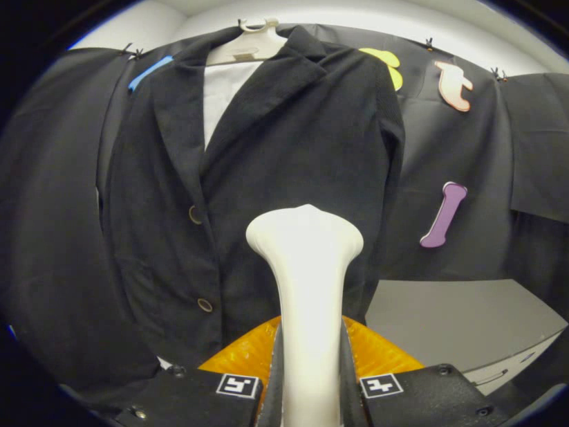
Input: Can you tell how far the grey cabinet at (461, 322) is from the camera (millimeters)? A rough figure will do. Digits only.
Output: 273
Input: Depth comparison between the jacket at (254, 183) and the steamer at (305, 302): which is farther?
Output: jacket
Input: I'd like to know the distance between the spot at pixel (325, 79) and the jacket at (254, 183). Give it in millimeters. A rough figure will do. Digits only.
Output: 165
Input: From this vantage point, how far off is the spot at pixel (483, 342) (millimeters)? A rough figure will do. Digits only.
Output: 203
